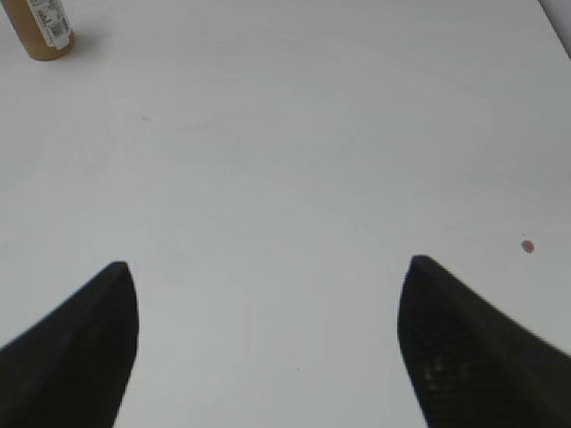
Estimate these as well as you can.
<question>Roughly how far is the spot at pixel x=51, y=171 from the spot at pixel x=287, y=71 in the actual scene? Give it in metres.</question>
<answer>Around 0.231m.</answer>
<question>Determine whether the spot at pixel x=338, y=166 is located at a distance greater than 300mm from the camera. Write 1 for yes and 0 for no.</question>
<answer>1</answer>
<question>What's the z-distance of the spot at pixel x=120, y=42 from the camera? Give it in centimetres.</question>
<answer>Around 51.4cm.</answer>
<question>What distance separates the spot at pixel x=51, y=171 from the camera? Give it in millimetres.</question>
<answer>Around 420mm.</answer>
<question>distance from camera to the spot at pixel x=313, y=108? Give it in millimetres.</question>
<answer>Around 458mm.</answer>
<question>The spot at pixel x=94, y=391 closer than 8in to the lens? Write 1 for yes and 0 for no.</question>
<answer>1</answer>
